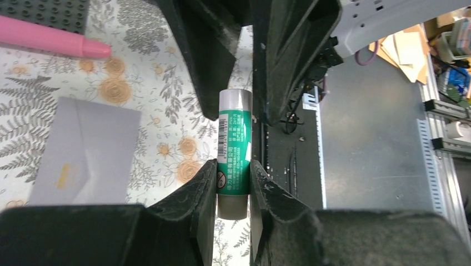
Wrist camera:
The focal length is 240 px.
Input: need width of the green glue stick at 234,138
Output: Edge to edge, the green glue stick at 234,138 spans 2 cm.
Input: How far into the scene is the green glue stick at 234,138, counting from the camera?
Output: Along the camera's viewing axis, the green glue stick at 234,138 is 13 cm out.
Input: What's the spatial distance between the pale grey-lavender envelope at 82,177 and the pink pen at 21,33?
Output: In the real scene, the pale grey-lavender envelope at 82,177 and the pink pen at 21,33 are separated by 21 cm, point to point.
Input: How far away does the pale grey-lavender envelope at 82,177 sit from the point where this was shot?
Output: From the viewpoint of this photo, the pale grey-lavender envelope at 82,177 is 32 cm away.
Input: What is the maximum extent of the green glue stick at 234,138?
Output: The longest visible dimension of the green glue stick at 234,138 is 7 cm.
